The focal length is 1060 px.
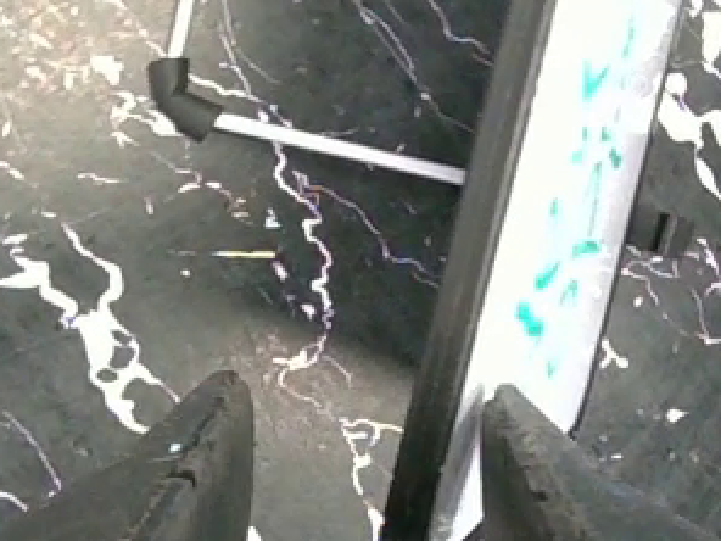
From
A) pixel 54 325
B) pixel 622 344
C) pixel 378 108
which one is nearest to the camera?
pixel 54 325

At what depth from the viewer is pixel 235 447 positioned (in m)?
0.127

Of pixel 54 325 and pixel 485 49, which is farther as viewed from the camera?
pixel 485 49

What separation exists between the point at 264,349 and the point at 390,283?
0.144 ft

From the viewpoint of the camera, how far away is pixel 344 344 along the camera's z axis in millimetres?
324

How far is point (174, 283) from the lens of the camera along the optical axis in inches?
12.12

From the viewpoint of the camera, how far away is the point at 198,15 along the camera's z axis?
0.302 metres

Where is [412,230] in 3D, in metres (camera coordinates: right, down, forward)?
(0.016, -0.012, 0.327)

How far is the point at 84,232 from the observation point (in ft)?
0.982

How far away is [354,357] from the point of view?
0.326 metres

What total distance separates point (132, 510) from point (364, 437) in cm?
23.9

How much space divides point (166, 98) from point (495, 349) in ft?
0.614

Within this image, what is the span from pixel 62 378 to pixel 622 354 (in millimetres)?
181

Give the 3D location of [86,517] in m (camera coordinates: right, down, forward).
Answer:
(-0.024, 0.022, 0.092)

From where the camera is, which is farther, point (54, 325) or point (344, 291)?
point (344, 291)

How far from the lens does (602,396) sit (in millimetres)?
353

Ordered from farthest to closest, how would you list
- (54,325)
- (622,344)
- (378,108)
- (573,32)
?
1. (622,344)
2. (378,108)
3. (54,325)
4. (573,32)

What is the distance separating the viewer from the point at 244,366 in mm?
316

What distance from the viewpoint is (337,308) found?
32.3cm

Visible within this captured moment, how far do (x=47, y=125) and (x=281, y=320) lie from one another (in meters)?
0.087

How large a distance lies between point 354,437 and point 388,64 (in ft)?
0.377

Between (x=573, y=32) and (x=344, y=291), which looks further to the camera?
(x=344, y=291)

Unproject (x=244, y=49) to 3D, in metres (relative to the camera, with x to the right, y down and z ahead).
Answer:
(-0.034, -0.064, 0.307)
